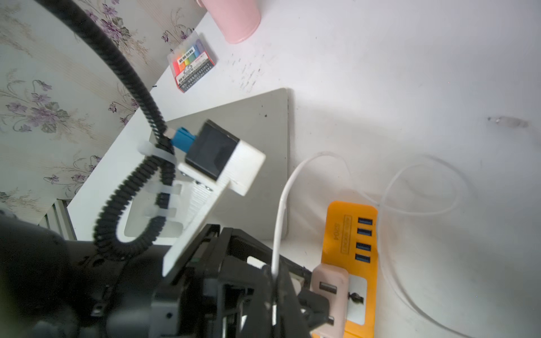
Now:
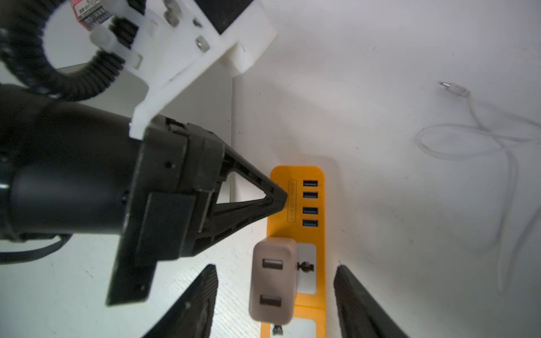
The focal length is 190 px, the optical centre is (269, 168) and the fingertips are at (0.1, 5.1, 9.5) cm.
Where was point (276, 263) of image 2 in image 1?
[331, 287]
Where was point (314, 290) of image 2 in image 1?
[363, 321]
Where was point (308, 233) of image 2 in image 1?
[360, 267]
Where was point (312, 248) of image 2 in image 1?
[363, 282]
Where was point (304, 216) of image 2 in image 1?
[357, 251]
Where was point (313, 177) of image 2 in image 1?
[368, 215]
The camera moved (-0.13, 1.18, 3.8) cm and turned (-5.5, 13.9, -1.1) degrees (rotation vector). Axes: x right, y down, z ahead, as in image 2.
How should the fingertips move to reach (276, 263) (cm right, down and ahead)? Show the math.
In image 1: (331, 287)
Lens distortion: small
Without the rotation = (331, 287) rotated by (5.5, -13.9, 1.1) degrees = (279, 259)
Disparity in y = 259 - 263 = -4 px, too small to triangulate
Depth ~ 13.3 cm
Right of the camera ~ 0.4 cm
Down from the camera ~ 6.2 cm
From the fingertips = (right, down, depth) - fingertips = (0.4, 6.2, 13.3) - (0.1, 5.1, 9.5) = (0.3, 1.1, 3.8) cm
Between the fingers? no
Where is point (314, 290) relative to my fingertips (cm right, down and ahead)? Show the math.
In image 1: (363, 321)
Lens distortion: small
Without the rotation = (363, 321) rotated by (5.5, -13.9, 1.1) degrees = (304, 284)
Disparity in x = 304 - 314 = -10 px
Pixels from centre = 304 - 269 = 35 px
Depth = (focal length * move right - pixels from centre * move ahead) / disparity = (190 * (-0.13) - 35 * 3.8) / (-10) = (-24.7 - 133) / (-10) = -157.7 / (-10) = 15.8 cm
Right of the camera ~ 3.7 cm
Down from the camera ~ 9.5 cm
From the fingertips = (right, down, depth) - fingertips = (3.7, 9.5, 15.8) - (0.1, 5.1, 9.5) = (3.6, 4.4, 6.3) cm
Between the fingers? no
